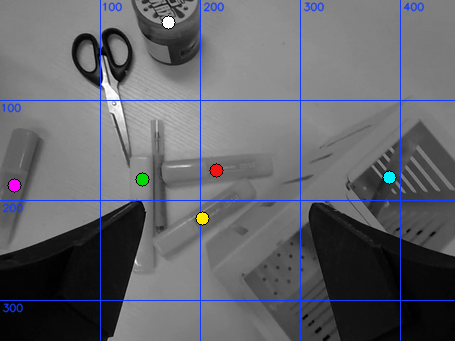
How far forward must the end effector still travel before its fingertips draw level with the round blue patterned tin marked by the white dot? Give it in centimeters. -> 18.5 cm
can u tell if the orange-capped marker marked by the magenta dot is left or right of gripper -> left
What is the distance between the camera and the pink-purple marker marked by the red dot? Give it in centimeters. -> 29.3 cm
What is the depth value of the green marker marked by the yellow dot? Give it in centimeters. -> 28.4 cm
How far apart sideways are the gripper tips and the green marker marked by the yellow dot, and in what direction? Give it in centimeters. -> left: 2.3 cm
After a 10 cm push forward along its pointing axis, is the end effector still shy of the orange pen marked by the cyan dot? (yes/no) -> no
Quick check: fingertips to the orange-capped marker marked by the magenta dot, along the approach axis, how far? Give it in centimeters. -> 8.6 cm
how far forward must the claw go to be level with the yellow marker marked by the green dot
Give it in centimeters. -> 9.5 cm
